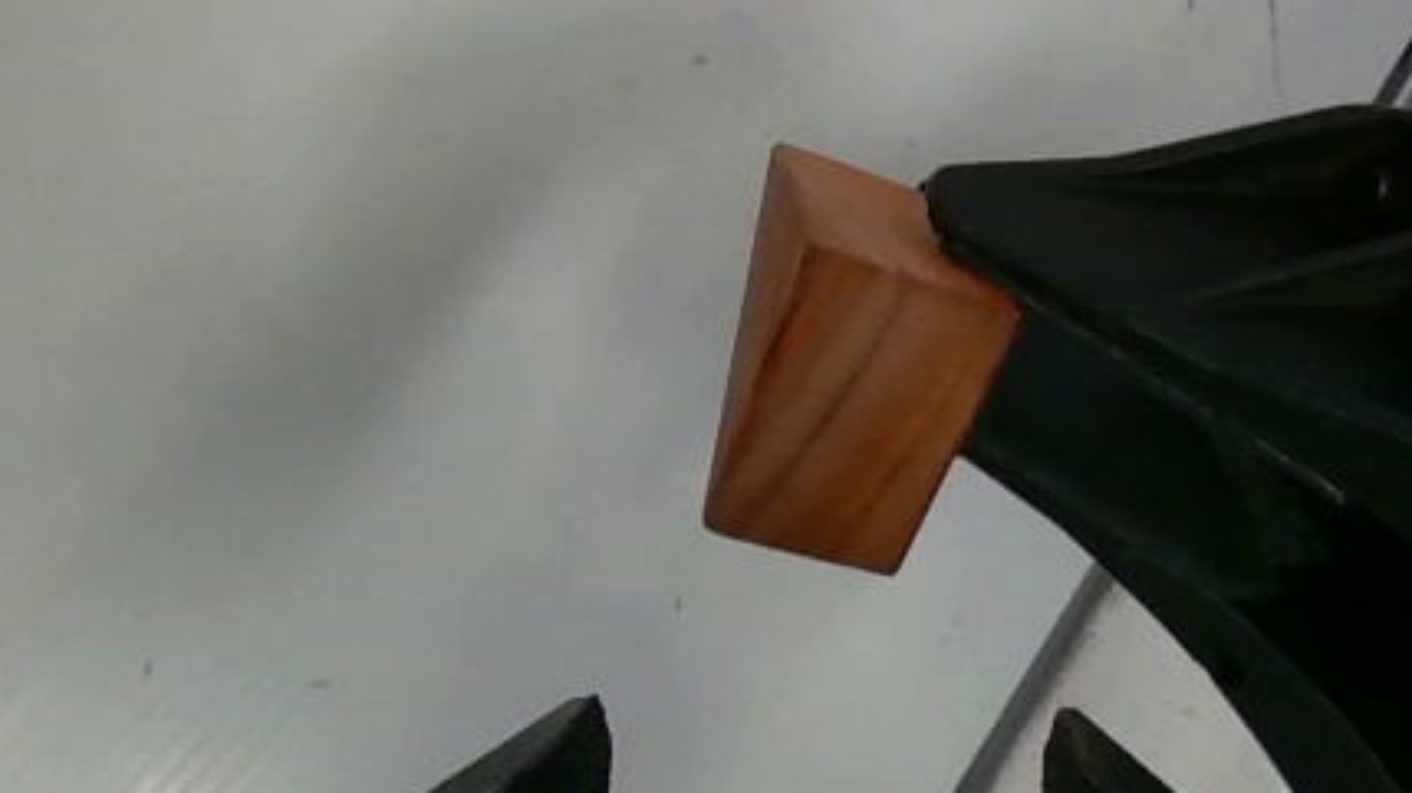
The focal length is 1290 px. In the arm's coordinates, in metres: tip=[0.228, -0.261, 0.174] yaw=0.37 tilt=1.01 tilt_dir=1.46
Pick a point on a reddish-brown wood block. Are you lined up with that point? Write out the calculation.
Reddish-brown wood block: pixel (867, 353)
Going straight down, the gripper lands at: (400, 636)
Error right in the image: about 0.012 m
Error up in the image: about 0.046 m
Image right, in the arm's axes = (cos(yaw), sin(yaw)) = (cos(0.37), sin(0.37)) = (0.932, 0.362)
Image up, in the arm's axes = (-sin(yaw), cos(yaw)) = (-0.362, 0.932)
Move = error right * image right + error up * image up = 0.012 * (0.932, 0.362) + 0.046 * (-0.362, 0.932) = (-0.005, 0.047) m
Target = tip + move = (0.228, -0.261) + (-0.005, 0.047) = (0.223, -0.214) m
Distance to move = sqrt((-0.005)^2 + 0.047^2) = 0.047 m
Lined up (within 0.02 m)? 0.047 >= 0.02, so no
